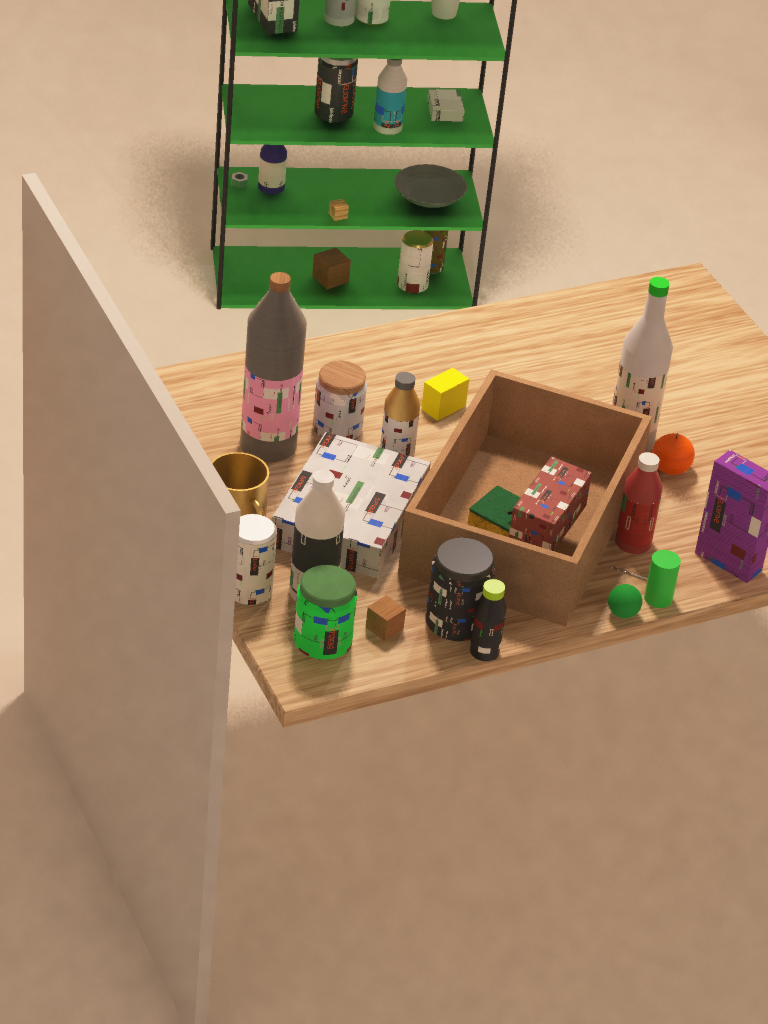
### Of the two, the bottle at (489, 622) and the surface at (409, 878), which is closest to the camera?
The bottle at (489, 622)

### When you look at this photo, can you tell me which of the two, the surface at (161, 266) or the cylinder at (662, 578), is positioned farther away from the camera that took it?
The surface at (161, 266)

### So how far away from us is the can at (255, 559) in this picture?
Around 3.65 m

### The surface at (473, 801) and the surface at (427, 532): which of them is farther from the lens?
The surface at (473, 801)

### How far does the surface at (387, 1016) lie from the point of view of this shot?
Around 4.00 m

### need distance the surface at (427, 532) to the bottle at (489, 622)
Around 0.19 m

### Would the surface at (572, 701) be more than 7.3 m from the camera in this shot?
No

